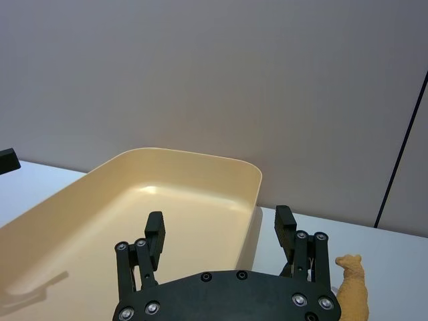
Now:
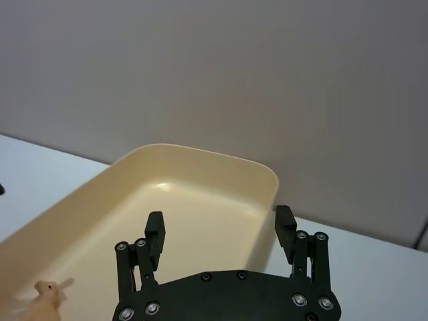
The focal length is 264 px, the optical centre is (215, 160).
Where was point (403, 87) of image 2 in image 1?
[359, 89]
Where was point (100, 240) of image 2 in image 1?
[89, 240]
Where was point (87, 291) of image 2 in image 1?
[82, 287]
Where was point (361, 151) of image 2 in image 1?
[330, 144]
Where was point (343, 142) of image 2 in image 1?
[315, 137]
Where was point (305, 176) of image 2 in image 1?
[283, 171]
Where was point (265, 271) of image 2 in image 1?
[256, 255]
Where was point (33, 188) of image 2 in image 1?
[4, 198]
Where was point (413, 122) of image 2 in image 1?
[368, 117]
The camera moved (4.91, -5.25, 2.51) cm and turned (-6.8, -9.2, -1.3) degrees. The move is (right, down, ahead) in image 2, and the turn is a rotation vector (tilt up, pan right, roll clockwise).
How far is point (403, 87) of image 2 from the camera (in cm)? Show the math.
Same point in image 1: (359, 89)
Lens distortion: small
Corrected for the turn = (359, 89) rotated by (6.8, 9.2, 1.3) degrees = (430, 48)
Shift in y = 48 - 87 = -39 px
Pixels from centre = 48 - 160 = -112 px
Depth = (focal length × move down - pixels from centre × move ahead) / shift = (264 × (-5.25) - (-112) × 2.51) / (-39) = (-1386 - (-281.12)) / (-39) = -1104.88 / (-39) = 28.3 cm
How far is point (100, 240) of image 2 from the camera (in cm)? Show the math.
Same point in image 1: (89, 240)
Lens distortion: small
Corrected for the turn = (89, 240) rotated by (6.8, 9.2, 1.3) degrees = (139, 201)
Shift in x = 139 - 100 = 39 px
Pixels from centre = 139 - 215 = -76 px
Depth = (focal length × move right - pixels from centre × move ahead) / shift = (264 × 4.91 - (-76) × 2.51) / 39 = (1296.24 - (-190.76)) / 39 = 1487 / 39 = 38.1 cm
